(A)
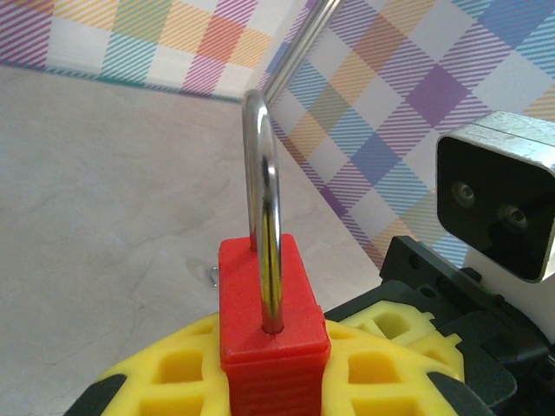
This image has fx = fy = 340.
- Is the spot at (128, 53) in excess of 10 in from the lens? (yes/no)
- Yes
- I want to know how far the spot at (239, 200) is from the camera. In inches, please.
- Approx. 23.5 in
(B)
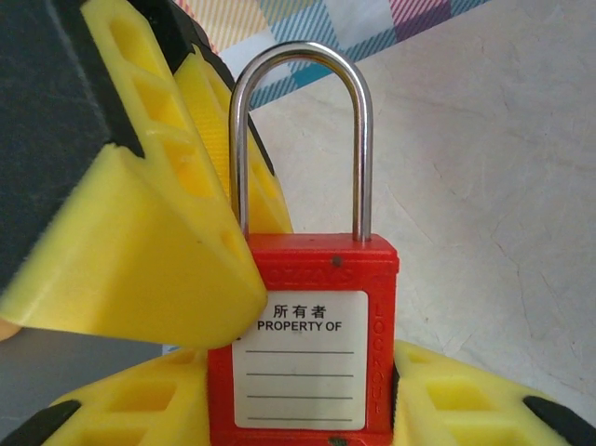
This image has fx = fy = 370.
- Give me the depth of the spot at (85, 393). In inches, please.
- Approx. 2.6 in
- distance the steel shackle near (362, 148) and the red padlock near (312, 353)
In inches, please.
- Approx. 1.8 in
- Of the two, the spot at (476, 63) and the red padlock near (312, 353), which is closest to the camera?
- The red padlock near (312, 353)
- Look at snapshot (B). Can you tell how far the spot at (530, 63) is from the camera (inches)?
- Approx. 16.2 in
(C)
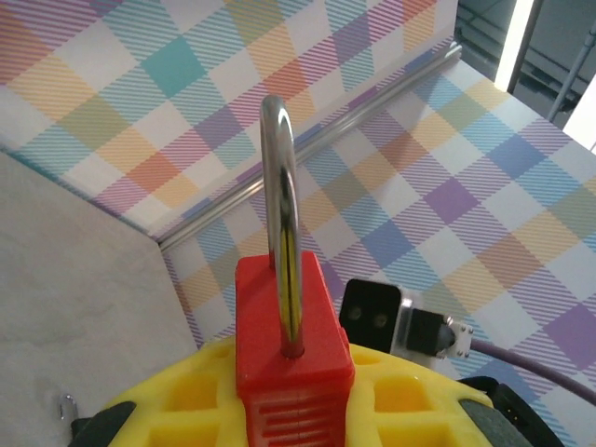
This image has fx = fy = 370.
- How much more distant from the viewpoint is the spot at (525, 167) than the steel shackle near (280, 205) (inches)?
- Approx. 29.4 in
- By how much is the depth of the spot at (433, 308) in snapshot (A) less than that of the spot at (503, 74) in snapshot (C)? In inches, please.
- 88.7 in
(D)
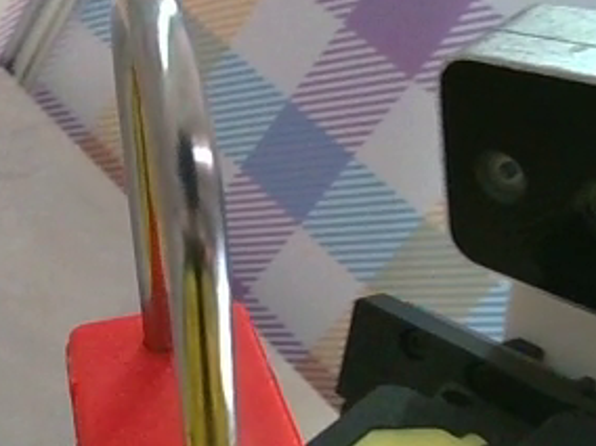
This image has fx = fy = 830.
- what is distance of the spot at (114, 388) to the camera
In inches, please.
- Approx. 3.1 in
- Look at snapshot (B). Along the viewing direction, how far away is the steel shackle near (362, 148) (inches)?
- Approx. 3.3 in
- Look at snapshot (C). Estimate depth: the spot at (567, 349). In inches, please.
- Approx. 26.0 in
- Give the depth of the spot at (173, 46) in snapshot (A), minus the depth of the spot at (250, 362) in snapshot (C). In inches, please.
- 23.5 in
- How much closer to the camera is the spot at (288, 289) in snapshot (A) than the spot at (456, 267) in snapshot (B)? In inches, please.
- 10.1 in
